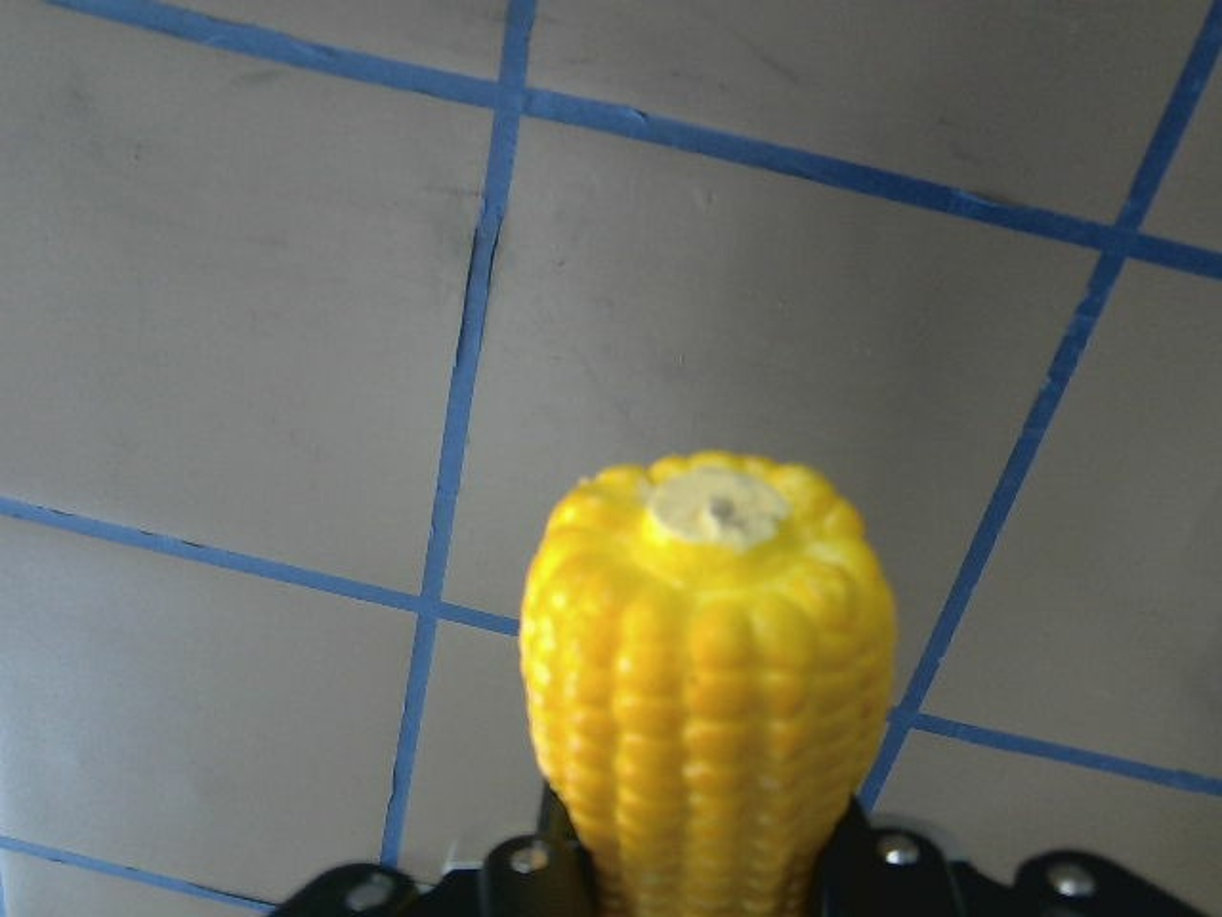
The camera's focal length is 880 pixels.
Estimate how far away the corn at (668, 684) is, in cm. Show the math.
True span: about 4.4 cm
Opposite edges: (526, 684), (890, 684)
Apparent span = 890 - 526 = 364 px
Depth = focal length * true span / apparent span = 880 * 4.4 / 364 = 10.6 cm
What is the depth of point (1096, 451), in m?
0.37
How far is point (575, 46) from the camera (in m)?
0.33
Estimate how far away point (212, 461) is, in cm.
41.0
